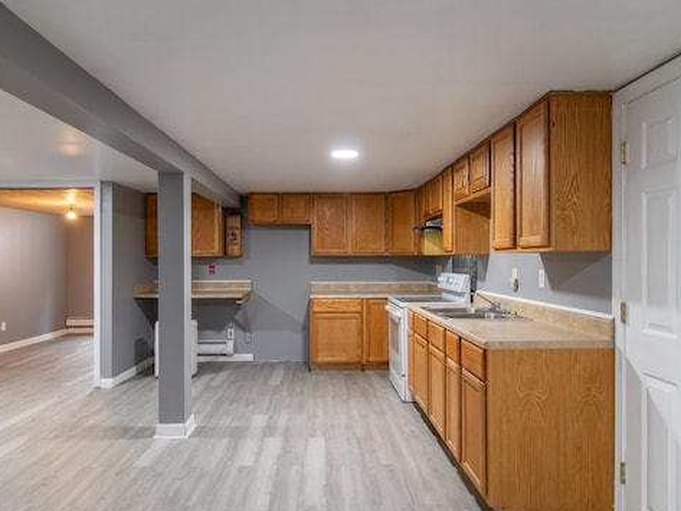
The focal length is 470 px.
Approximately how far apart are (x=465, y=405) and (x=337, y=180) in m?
2.78

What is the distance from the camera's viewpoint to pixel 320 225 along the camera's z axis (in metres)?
5.58

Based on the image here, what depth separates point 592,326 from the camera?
8.02 feet

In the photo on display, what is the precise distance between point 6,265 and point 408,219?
584 centimetres

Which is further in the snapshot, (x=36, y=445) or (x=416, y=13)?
(x=36, y=445)

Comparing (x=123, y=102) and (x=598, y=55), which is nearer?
(x=598, y=55)

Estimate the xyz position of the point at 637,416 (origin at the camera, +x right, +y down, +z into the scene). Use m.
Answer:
(1.34, 0.73, 2.15)

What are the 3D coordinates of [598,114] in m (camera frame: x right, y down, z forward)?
(1.25, -0.68, 2.35)

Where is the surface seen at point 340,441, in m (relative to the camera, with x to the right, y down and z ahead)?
(0.00, 1.33, 3.32)

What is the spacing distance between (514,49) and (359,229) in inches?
149

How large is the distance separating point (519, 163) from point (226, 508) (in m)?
2.44

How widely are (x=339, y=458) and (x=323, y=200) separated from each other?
10.6 feet

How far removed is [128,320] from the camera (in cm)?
516

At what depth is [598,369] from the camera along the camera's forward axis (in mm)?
2294

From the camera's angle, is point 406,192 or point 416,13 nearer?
point 416,13

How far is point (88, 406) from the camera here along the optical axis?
13.4ft

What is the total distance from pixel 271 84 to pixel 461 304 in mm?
2748

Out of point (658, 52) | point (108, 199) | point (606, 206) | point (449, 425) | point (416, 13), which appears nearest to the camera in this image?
point (416, 13)

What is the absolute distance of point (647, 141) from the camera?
2.13m

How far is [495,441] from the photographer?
227 centimetres

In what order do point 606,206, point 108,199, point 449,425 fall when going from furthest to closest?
point 108,199 > point 449,425 > point 606,206

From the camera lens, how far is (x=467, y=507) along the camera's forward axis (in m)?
2.45

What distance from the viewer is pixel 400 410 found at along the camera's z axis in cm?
403
